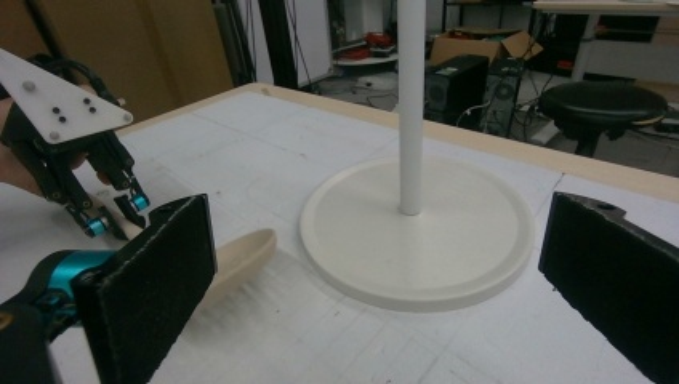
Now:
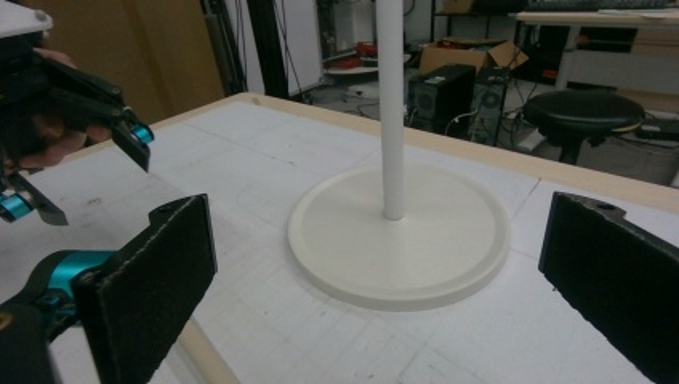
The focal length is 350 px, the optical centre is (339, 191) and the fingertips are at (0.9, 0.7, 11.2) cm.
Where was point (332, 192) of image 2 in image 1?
[345, 186]
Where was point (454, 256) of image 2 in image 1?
[474, 255]
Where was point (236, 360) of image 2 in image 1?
[246, 361]
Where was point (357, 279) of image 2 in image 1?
[373, 277]
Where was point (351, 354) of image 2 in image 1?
[367, 357]
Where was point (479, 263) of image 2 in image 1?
[502, 262]
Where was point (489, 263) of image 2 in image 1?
[512, 262]
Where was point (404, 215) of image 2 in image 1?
[421, 210]
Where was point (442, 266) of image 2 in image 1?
[463, 265]
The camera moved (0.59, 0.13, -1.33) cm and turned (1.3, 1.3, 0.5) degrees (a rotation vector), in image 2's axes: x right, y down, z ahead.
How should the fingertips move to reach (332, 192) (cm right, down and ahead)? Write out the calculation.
Same point in image 1: (345, 186)
Lens distortion: small
Corrected for the turn = (345, 186) rotated by (-1.3, -1.3, -0.5) degrees = (337, 194)
Parallax in x = 337 - 332 = 5 px, too small to triangulate
Depth by eye: about 38.1 cm
Right of the camera = (x - centre x) * depth / focal length = (332 - 339) * 38.1 / 350 = -0.8 cm
Down from the camera = (y - centre y) * depth / focal length = (192 - 191) * 38.1 / 350 = 0.1 cm
From the fingertips = (right, down, depth) - fingertips = (-0.8, 0.1, 38.1) - (0.9, 0.7, 11.2) = (-1.7, -0.6, 26.9) cm
If I closed now, would that point be between the fingertips? no
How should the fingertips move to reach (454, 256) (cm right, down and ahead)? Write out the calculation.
Same point in image 1: (474, 255)
Lens distortion: small, but there's too little parallax to triangulate reliably
Depth by eye: about 28.2 cm
Right of the camera = (x - centre x) * depth / focal length = (454 - 339) * 28.2 / 350 = 9.3 cm
Down from the camera = (y - centre y) * depth / focal length = (256 - 191) * 28.2 / 350 = 5.2 cm
From the fingertips = (right, down, depth) - fingertips = (9.3, 5.2, 28.2) - (0.9, 0.7, 11.2) = (8.4, 4.5, 17.0) cm
If I closed now, would that point be between the fingertips? no
